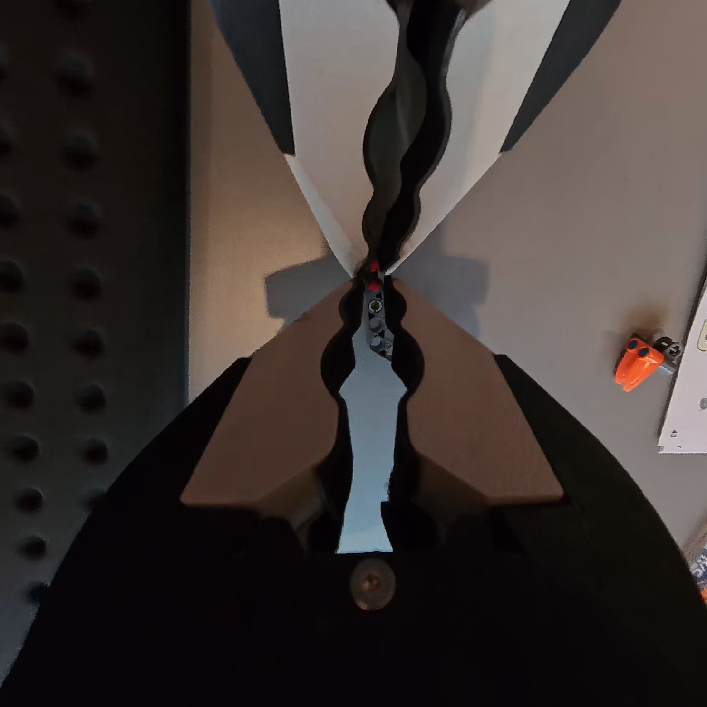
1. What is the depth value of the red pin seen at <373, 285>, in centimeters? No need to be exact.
approx. 15 centimeters
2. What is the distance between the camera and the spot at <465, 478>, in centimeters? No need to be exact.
approx. 7 centimeters
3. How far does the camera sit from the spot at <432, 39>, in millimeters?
approx. 86 millimeters
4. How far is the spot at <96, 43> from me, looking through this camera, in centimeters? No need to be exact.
approx. 11 centimeters
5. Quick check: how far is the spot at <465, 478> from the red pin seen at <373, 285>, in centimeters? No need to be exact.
approx. 10 centimeters
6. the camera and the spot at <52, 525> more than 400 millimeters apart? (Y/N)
N
